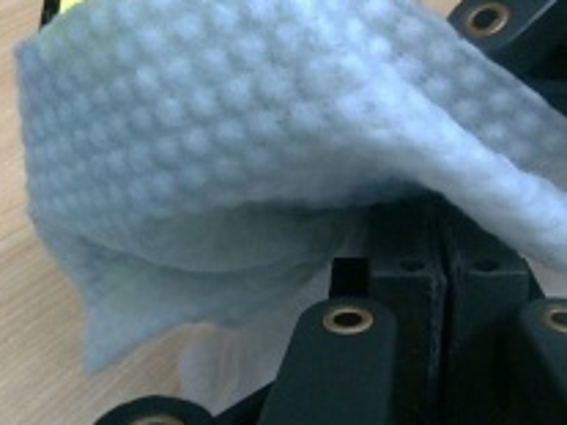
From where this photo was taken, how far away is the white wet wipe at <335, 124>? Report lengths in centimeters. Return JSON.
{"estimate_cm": 7.9}

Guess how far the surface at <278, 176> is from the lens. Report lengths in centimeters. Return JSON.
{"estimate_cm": 8.9}

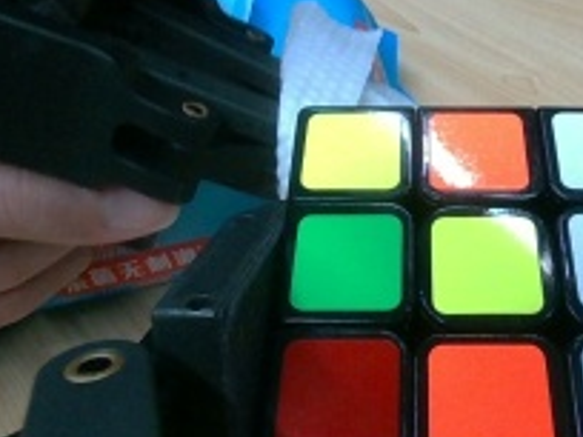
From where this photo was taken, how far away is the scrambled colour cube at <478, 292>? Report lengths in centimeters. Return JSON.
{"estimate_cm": 7.1}

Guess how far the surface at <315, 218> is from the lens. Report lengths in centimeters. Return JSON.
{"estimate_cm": 8.5}

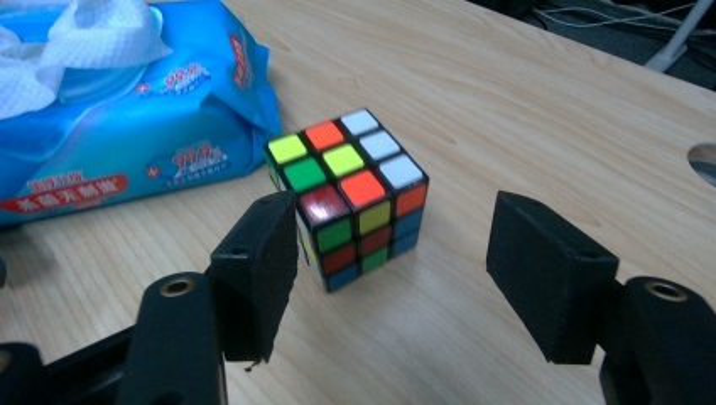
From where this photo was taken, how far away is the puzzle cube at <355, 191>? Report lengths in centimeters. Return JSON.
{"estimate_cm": 15.2}

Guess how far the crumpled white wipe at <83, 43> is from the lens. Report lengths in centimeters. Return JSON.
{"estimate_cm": 19.1}

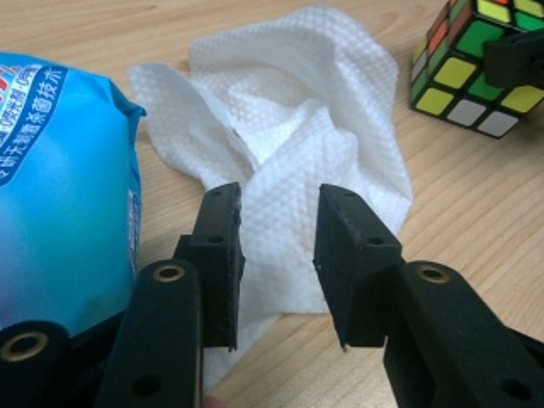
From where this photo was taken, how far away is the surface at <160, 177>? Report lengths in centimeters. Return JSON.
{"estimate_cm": 15.2}

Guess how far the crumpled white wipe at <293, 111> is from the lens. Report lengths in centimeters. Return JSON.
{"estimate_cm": 16.7}

